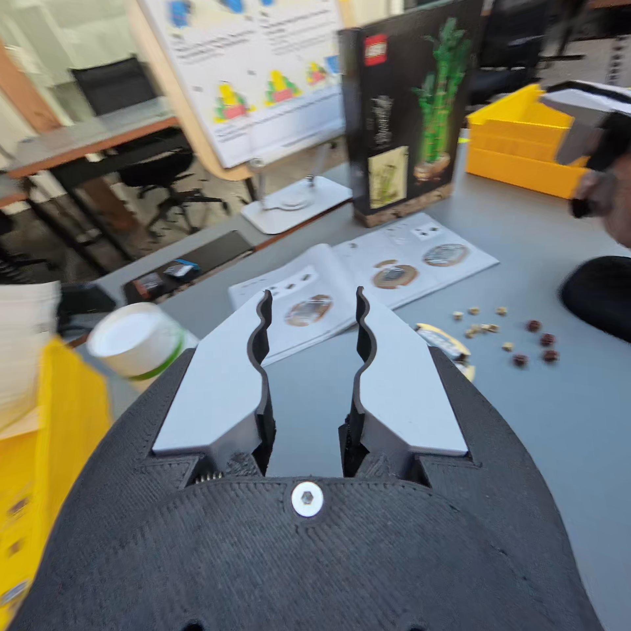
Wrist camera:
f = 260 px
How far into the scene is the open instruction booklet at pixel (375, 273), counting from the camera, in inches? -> Roughly 16.4 in.
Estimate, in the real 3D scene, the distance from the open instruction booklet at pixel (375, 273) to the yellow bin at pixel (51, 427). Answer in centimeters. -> Roughly 40.7 cm.
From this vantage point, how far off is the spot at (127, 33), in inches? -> Roughly 105.5 in.
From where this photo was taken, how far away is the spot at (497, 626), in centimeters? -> Roughly 3.7 cm.
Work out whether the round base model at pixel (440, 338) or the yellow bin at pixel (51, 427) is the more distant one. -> The round base model.
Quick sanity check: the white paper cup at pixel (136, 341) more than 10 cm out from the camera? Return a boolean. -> True
